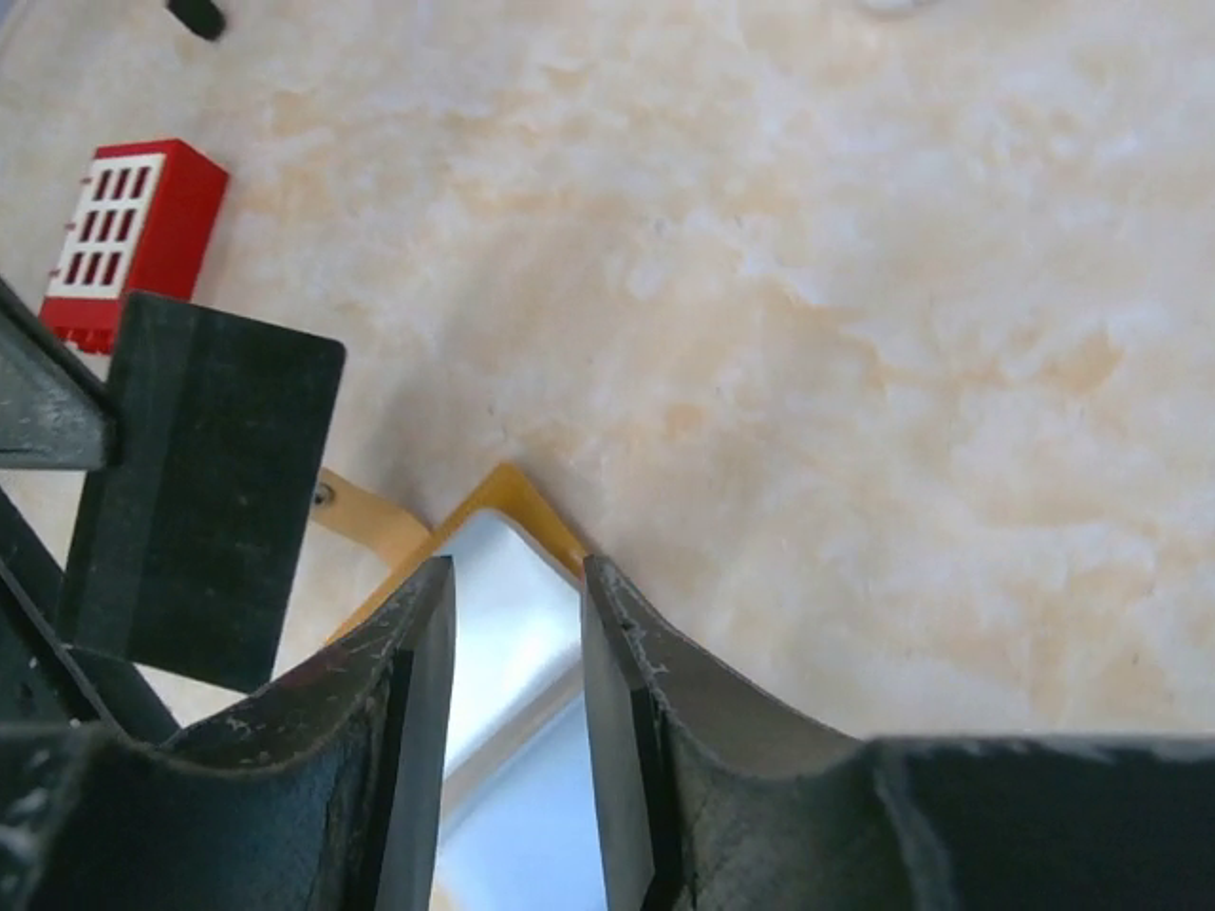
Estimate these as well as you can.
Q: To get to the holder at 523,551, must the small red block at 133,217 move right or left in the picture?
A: Right.
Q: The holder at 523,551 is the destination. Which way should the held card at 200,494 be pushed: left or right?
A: Right.
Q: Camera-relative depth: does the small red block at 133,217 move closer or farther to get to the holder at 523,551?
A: Closer.
